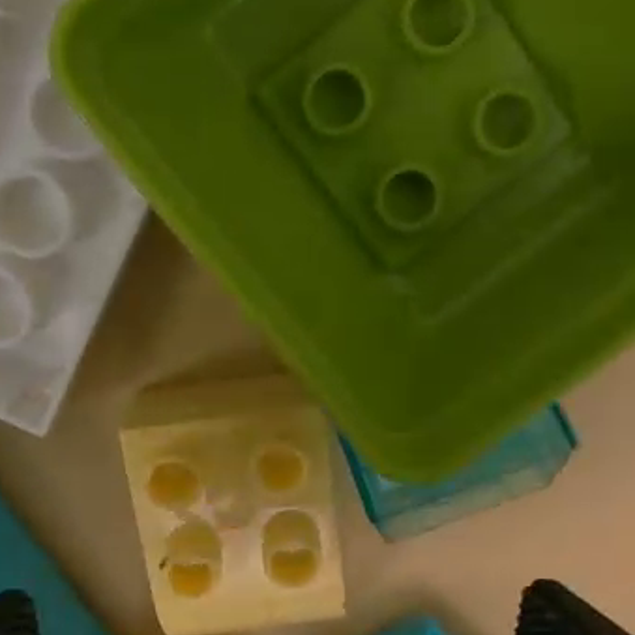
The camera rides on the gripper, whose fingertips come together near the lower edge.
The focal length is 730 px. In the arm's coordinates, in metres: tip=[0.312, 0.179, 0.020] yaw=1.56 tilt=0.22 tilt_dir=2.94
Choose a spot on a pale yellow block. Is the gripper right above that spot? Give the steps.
Pale yellow block: at (236, 532)
Going straight down, the gripper lands at: (273, 535)
Offset right in the picture ≈ -0.006 m
Offset up in the picture ≈ 0.000 m
Picture right, in the arm's axes = (cos(yaw), sin(yaw)) = (cos(1.56), sin(1.56)) = (0.011, 1.000)
Picture up, in the arm's axes = (-sin(yaw), cos(yaw)) = (-1.000, 0.011)
Move = offset right × picture right + offset up × picture up = -0.006 × (0.011, 1.000) + 0.000 × (-1.000, 0.011) = (0.000, -0.006) m
Goal = tip + move = (0.312, 0.179) + (0.000, -0.006) = (0.312, 0.173) m
Distance to move = √(0.000² + (-0.006)²) = 0.006 m
Lined up (within 0.02 m)? 0.006 < 0.02, so yes
